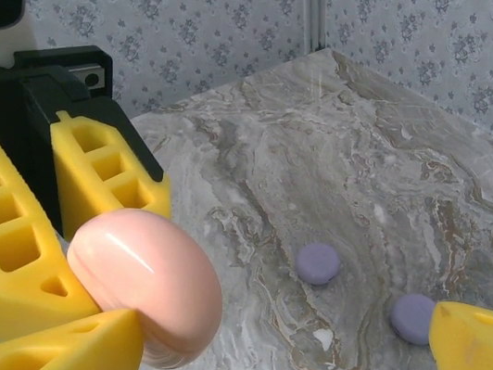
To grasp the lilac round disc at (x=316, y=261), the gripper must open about 0.05 m.
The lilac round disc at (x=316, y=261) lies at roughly 0.40 m from the camera.
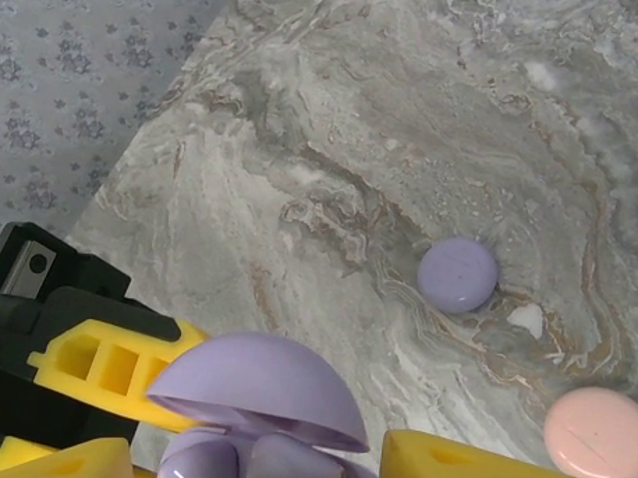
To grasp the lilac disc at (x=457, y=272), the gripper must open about 0.05 m.
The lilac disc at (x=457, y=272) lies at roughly 0.34 m from the camera.
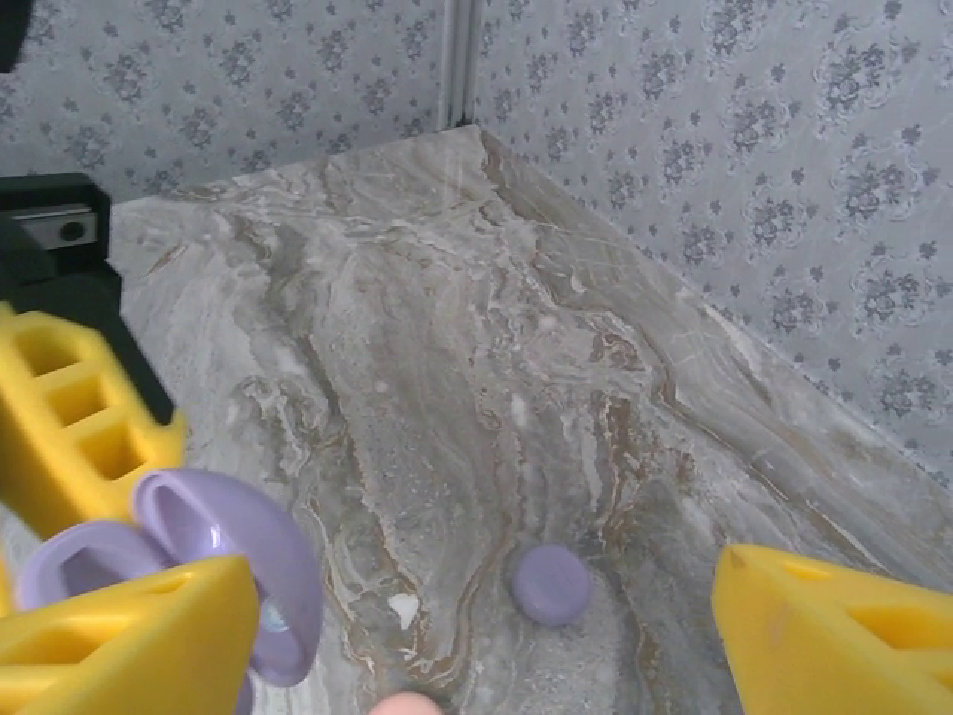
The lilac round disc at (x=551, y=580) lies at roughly 0.36 m from the camera.
